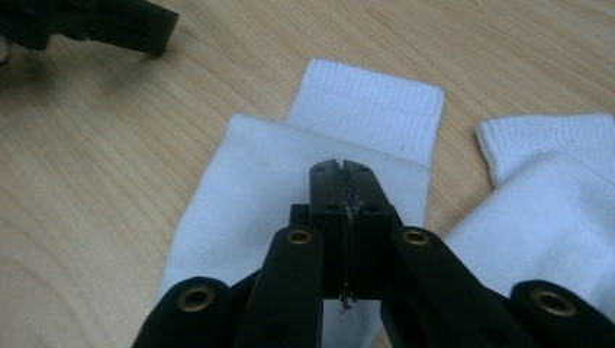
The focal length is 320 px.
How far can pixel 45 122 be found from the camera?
0.149 metres

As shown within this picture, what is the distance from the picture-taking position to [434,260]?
0.209ft

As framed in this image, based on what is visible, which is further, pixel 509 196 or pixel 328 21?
pixel 328 21

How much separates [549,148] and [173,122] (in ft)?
0.588

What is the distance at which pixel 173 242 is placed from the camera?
0.407ft

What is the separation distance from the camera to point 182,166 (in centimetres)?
14.3

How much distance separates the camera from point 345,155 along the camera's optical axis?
139mm

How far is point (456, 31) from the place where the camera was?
0.638 ft

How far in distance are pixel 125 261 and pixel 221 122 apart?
0.241 feet

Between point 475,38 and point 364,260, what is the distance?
0.586 ft

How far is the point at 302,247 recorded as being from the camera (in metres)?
0.069

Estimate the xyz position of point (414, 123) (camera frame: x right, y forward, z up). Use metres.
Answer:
(0.054, 0.160, 0.025)

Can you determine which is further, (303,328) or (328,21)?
(328,21)

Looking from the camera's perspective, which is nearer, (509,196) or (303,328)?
(303,328)

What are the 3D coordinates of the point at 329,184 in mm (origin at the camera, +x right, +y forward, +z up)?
(7, 90, -3)

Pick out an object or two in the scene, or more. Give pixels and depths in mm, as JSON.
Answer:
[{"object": "folded white sock", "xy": [247, 189], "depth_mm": 135}]

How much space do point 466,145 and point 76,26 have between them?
7.50 inches

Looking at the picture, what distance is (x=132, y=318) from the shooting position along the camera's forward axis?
0.372ft
